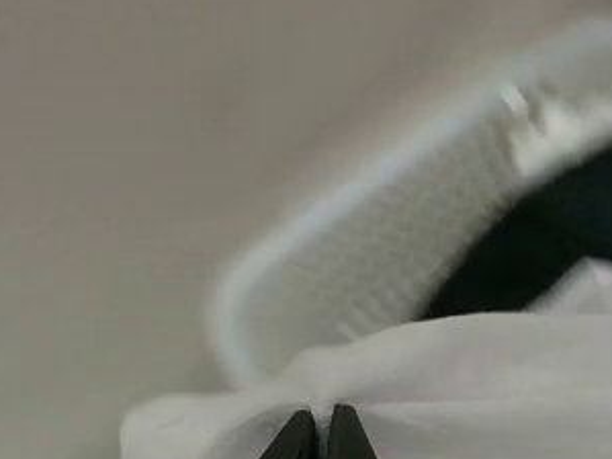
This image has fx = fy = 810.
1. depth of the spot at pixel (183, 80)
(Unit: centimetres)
approximately 32.9 centimetres
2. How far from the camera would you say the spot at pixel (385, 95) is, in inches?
approximately 15.3 inches
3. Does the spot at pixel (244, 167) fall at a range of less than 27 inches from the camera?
yes
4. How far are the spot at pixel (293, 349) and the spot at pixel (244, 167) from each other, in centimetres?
approximately 9.9 centimetres
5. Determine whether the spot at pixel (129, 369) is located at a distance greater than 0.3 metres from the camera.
yes
